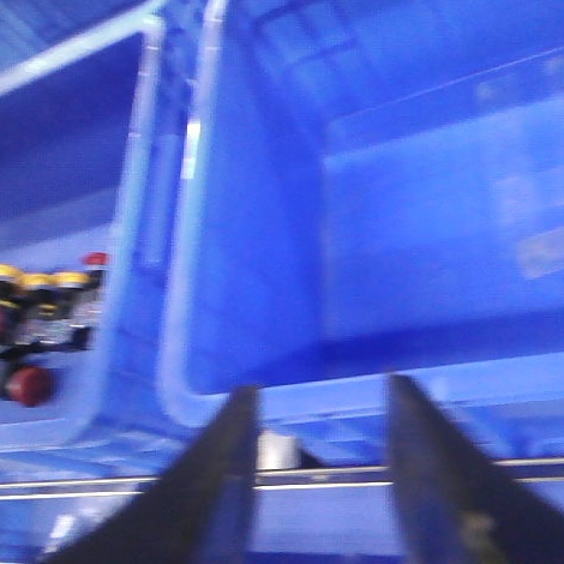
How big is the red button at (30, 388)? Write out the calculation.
Actual size ≈ 3.5 cm
Opposite edges: (30, 366), (30, 406)
Size in pixels = 406 − 366 = 40 px
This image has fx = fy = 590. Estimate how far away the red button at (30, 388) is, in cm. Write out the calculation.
Distance = focal length × actual size ÷ size in pixels = 590 × 3.5 ÷ 40 = 51.6 cm
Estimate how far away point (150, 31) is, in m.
0.449
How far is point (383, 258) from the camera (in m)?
0.455
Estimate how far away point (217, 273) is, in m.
0.343
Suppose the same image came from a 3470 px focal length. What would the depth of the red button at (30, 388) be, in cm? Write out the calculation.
Distance = focal length × actual size ÷ size in pixels = 3470 × 3.5 ÷ 40 = 303.6 cm
